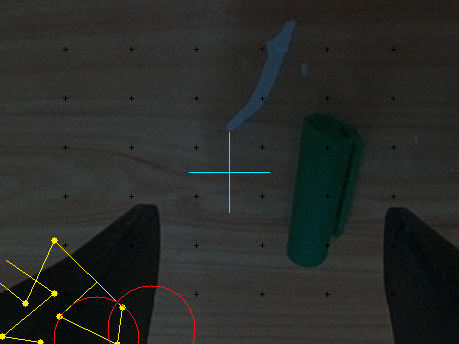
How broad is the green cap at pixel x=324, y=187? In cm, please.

~1.5 centimeters

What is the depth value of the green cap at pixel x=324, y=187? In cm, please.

~15.8 centimeters

